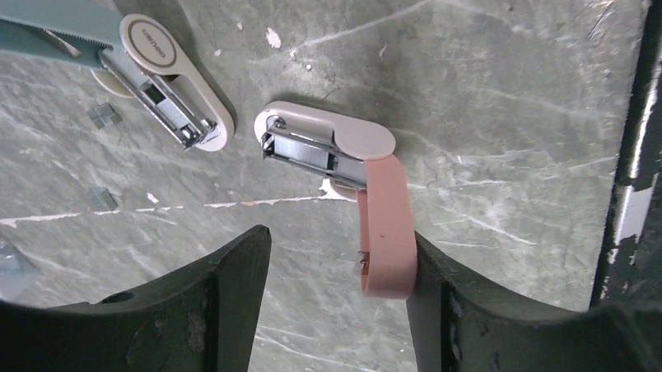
1. What's the sideways correction so the jaws line up with the blue mini stapler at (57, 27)?
A: 9.4cm to the left B: 9.4cm to the right
A
2. camera to the blue mini stapler distance pls
A: 57.9cm B: 12.0cm C: 26.4cm
B
